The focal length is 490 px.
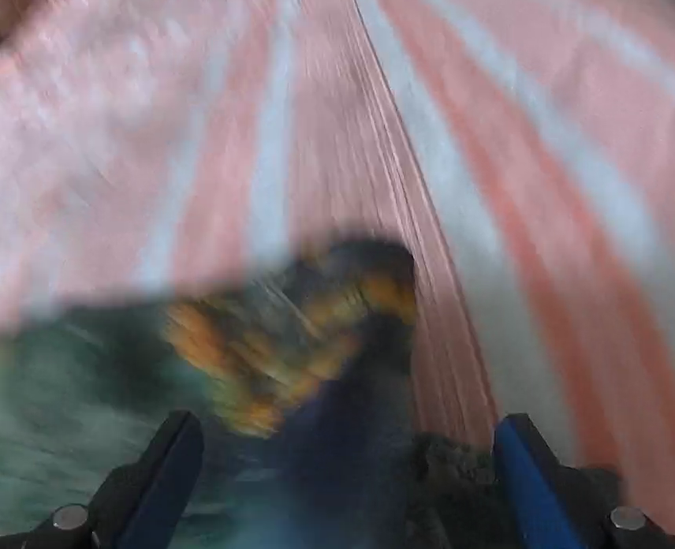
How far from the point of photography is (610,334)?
17.9 cm

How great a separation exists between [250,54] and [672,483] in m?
0.565

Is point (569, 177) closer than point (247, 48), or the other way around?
point (569, 177)

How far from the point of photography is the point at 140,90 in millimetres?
563

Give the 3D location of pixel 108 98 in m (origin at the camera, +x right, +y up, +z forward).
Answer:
(-0.317, 0.247, 0.587)

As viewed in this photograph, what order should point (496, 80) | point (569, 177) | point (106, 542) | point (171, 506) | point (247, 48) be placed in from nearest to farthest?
1. point (106, 542)
2. point (171, 506)
3. point (569, 177)
4. point (496, 80)
5. point (247, 48)

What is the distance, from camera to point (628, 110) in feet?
0.844

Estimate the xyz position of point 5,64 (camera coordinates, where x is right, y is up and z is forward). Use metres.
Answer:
(-1.156, 0.751, 1.286)

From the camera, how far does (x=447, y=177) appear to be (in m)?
0.271

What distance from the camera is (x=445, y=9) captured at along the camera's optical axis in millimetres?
459

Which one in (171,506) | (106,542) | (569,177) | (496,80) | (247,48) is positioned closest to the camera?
(106,542)

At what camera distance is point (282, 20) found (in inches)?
23.17

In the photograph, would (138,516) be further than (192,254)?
No

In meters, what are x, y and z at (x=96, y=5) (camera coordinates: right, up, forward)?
(-0.643, 0.726, 1.037)

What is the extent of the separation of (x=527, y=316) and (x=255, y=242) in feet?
0.516

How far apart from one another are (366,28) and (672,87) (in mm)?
331

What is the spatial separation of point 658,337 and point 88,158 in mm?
515

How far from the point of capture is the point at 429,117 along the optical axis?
1.055 ft

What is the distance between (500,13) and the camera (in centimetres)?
41.6

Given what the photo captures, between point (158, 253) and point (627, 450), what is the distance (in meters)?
0.281

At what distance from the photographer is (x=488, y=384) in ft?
0.594

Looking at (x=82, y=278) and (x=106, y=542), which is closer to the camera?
(x=106, y=542)

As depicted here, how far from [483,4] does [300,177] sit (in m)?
0.316
